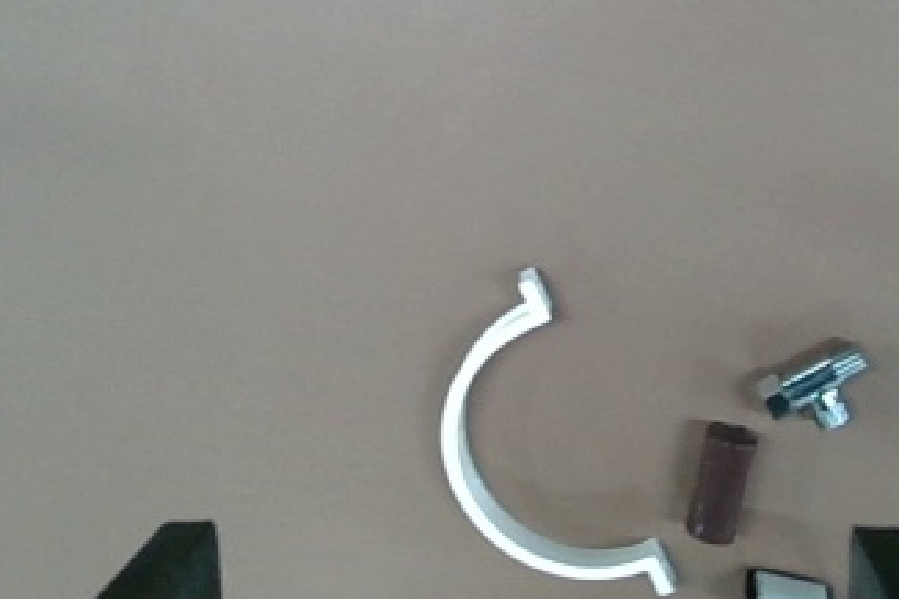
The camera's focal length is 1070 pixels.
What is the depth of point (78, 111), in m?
0.604
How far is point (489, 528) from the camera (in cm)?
60.5
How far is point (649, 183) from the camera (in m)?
0.590
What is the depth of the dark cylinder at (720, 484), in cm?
59.3
